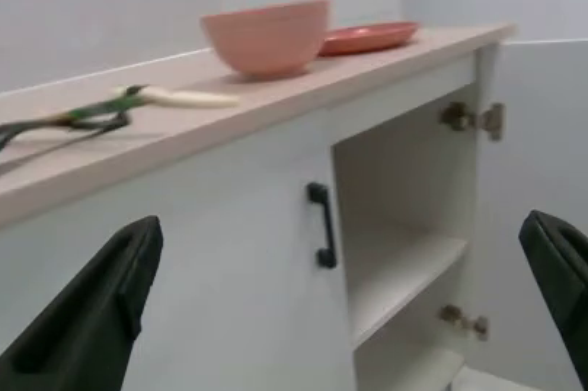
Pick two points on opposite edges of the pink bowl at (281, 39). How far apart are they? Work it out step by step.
Physical size ≈ 12.4 cm
Endpoints: (216, 50), (325, 33)
Size in the image = √((325 - 216)² + (50 - 33)²) = 110 px
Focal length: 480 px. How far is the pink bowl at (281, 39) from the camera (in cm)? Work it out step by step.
Depth = focal length · physical size / size in the image = 480 · 12.4 / 110 = 54.1 cm
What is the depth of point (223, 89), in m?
0.537
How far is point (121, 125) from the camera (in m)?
0.423
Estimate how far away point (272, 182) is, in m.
0.478
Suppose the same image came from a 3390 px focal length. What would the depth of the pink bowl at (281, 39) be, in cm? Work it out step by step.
Depth = focal length · physical size / size in the image = 3390 · 12.4 / 110 = 382.1 cm
